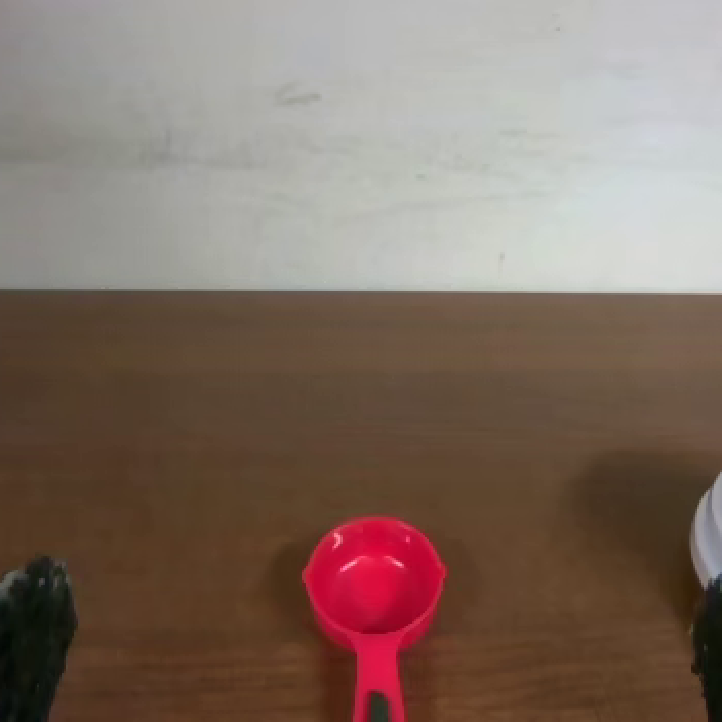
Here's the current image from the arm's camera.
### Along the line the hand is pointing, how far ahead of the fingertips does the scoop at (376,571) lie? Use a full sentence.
In the pointing direction, the distance still to close between the jaws and the scoop at (376,571) is 16.5 centimetres.

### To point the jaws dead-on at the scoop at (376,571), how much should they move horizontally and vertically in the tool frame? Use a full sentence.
To line the gripper up with the scoop at (376,571) in its own frame, it should move 0.9 centimetres to the left and 14.6 centimetres down.

